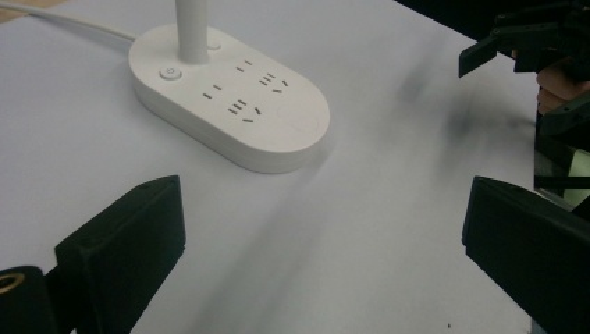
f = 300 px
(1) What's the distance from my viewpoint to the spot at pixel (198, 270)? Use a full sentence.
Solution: The picture puts the spot at pixel (198, 270) at a depth of 0.194 metres.
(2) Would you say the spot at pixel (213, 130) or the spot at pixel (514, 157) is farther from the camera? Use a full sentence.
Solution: Out of the spot at pixel (213, 130) and the spot at pixel (514, 157), the one further from the camera is the spot at pixel (514, 157).
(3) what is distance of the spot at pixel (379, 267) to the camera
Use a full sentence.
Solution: In camera coordinates, the spot at pixel (379, 267) has a depth of 0.223 metres.
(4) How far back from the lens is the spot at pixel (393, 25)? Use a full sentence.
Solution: The picture puts the spot at pixel (393, 25) at a depth of 0.429 metres.
